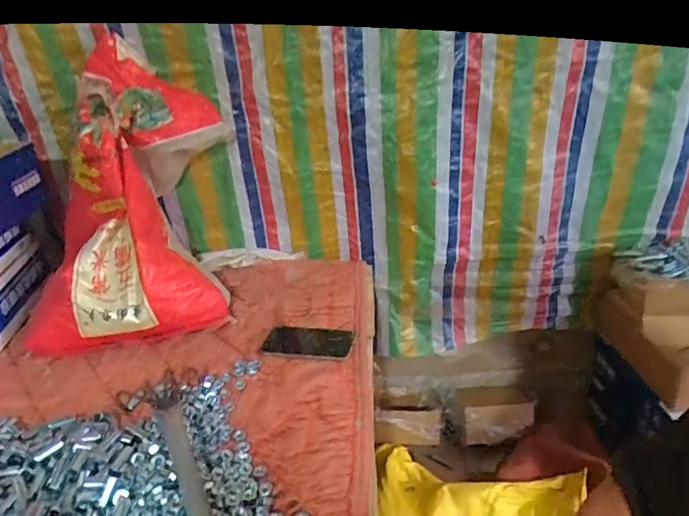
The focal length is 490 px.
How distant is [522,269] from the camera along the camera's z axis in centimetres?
106.6

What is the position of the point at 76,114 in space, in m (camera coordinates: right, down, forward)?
(-0.417, -0.224, 0.770)

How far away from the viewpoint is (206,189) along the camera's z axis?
966 mm

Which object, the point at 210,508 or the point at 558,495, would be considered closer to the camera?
the point at 210,508

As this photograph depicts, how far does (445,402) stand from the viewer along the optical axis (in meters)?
1.217

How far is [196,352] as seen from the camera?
796 mm

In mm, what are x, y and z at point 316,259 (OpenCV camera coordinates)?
(-59, 2, 1054)

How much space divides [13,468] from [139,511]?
19.6cm

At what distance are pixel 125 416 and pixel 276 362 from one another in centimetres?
22.5

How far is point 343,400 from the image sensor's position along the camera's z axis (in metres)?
0.712

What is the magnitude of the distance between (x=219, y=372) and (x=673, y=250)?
34.16 inches

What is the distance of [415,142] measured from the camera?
874 mm

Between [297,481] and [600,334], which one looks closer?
[297,481]

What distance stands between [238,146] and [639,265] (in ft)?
2.596

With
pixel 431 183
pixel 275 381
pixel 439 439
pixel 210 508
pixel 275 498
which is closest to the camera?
pixel 210 508

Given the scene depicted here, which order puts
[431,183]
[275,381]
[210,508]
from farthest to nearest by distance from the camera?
[431,183] → [275,381] → [210,508]

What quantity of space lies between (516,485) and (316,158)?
0.764m

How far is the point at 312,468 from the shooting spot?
0.611 metres

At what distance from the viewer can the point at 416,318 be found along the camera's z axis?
112.5 centimetres

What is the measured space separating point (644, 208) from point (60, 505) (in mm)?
1109

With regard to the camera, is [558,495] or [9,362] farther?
[558,495]

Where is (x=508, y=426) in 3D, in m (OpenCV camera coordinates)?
(0.383, 0.392, 1.153)

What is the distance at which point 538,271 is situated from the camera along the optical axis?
1068mm
